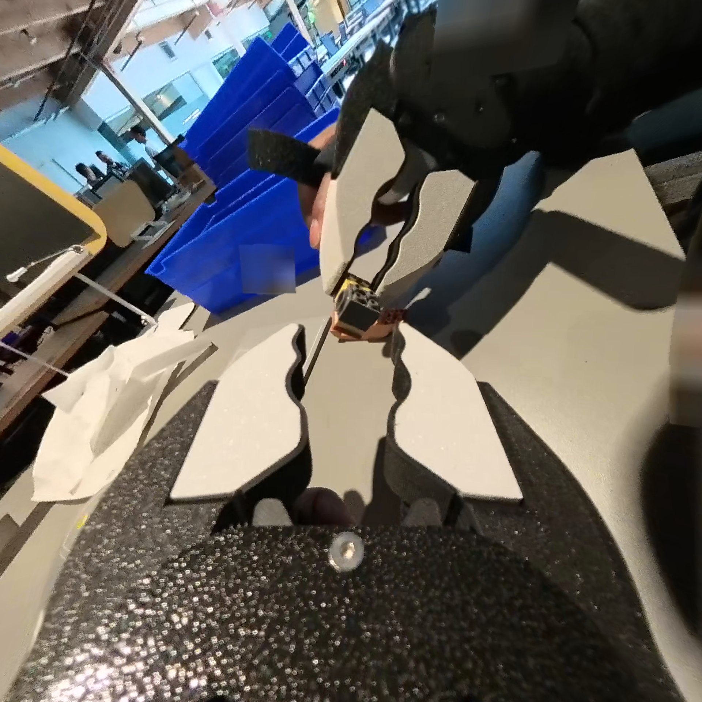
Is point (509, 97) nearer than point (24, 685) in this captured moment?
No

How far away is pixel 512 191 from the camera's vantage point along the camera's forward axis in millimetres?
272

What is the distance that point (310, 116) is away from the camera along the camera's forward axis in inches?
22.24

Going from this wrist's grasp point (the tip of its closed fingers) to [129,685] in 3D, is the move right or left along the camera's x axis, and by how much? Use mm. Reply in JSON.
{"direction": "left", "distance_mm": 27}

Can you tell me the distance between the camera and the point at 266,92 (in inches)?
21.28

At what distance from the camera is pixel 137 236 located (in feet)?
5.658

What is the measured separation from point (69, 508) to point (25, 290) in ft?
1.054

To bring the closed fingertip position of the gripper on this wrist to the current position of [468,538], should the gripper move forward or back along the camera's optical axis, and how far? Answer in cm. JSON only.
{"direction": "back", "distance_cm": 9.2}

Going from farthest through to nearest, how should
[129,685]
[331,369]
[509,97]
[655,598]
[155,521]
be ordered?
[331,369] > [509,97] > [655,598] > [155,521] > [129,685]

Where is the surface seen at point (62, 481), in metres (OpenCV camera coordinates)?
(-0.328, 0.148, 0.335)

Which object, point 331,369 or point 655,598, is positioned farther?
point 331,369

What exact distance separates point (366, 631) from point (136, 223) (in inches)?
88.76

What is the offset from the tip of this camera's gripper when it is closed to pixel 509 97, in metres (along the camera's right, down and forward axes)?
(0.088, -0.128, 0.018)

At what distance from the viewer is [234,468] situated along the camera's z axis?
6.6cm

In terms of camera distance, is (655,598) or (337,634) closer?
(337,634)

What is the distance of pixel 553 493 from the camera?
0.203ft

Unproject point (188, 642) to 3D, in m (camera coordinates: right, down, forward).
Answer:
(-0.022, 0.039, 0.040)

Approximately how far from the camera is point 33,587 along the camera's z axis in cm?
27.3

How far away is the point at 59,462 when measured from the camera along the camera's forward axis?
354mm

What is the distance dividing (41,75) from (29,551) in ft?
26.751

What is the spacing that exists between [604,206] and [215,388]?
0.277 meters

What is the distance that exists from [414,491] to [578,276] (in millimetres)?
193

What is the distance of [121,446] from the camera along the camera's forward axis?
0.330 metres

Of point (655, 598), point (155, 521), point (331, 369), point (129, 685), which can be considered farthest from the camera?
point (331, 369)

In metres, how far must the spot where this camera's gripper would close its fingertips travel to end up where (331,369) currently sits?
0.111

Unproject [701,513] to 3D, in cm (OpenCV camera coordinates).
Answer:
(12.7, 5.9, 10.6)

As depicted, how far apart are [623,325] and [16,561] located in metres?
0.577
